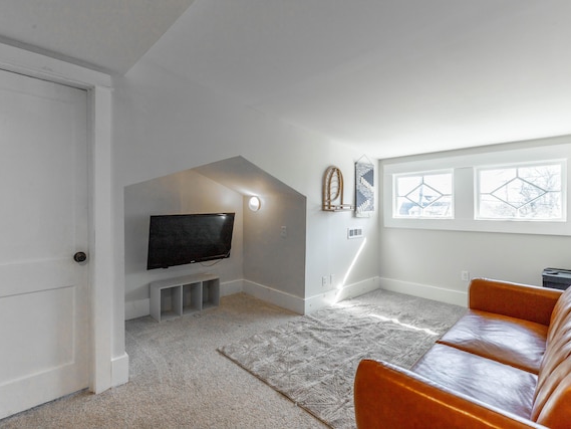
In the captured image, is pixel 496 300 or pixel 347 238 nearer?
pixel 496 300

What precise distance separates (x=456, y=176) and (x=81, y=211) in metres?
4.32

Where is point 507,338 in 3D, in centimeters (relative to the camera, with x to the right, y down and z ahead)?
(142, 79, 190)

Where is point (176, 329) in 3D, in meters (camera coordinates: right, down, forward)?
(-1.13, 1.18, 2.99)

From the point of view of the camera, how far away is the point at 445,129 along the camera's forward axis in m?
3.18

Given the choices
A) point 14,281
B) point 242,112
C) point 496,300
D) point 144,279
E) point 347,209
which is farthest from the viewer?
point 347,209

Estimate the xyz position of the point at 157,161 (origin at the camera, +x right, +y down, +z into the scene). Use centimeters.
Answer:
(-98, -40, 219)

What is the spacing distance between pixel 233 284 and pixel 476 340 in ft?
10.1

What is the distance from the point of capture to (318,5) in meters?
1.41

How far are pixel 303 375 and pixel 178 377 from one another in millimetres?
935

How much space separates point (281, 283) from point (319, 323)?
0.74 metres

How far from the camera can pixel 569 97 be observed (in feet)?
7.72

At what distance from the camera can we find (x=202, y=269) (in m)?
3.93

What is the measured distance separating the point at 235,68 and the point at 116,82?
32.3 inches

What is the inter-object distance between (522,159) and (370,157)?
1.84m

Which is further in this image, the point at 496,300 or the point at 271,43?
the point at 496,300

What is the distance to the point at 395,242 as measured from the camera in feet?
15.2

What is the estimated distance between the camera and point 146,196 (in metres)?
3.41

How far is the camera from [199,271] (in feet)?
12.7

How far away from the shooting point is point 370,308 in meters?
3.76

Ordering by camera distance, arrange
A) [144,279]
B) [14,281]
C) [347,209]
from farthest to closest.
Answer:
1. [347,209]
2. [144,279]
3. [14,281]

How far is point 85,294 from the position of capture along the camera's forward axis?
1.93 meters

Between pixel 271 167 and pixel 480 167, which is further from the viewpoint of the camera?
pixel 480 167
